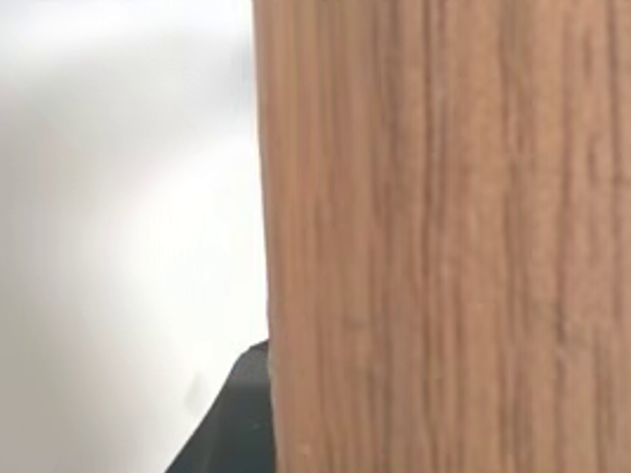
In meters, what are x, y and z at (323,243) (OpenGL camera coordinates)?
(0.001, 0.000, -0.056)

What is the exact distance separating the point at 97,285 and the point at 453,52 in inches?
5.70

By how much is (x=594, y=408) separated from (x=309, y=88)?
0.026 m

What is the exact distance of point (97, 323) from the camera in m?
0.186

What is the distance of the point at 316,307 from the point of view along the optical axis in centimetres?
5.6

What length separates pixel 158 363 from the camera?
194 millimetres

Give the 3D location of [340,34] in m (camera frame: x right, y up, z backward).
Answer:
(0.002, 0.012, -0.056)

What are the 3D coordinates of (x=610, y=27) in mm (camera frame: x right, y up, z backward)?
(17, 12, -54)

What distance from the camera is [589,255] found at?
54 millimetres

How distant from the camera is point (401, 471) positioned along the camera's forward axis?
0.055m

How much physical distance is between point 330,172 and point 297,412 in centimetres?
1.5

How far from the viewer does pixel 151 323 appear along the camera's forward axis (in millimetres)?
197

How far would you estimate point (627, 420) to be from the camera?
0.176 feet

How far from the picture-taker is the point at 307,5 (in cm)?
5.7

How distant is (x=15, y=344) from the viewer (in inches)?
6.69
